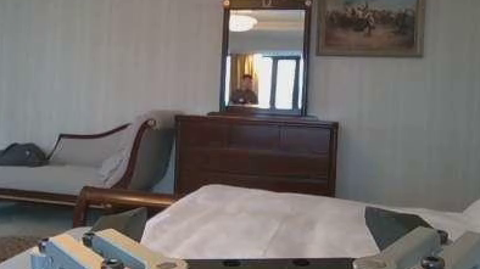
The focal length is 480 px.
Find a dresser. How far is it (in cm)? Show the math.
Location: (284, 155)
Opposite edges: (176, 155), (335, 155)
Size in the image = 335 − 176 = 159 px
Real size ≈ 110.3 cm
Distance = focal length × real size / size in the image = 480 × 110.3 / 159 = 333.0 cm
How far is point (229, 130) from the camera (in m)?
3.322
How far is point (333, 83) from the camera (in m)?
3.625
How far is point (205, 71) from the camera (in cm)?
381.0
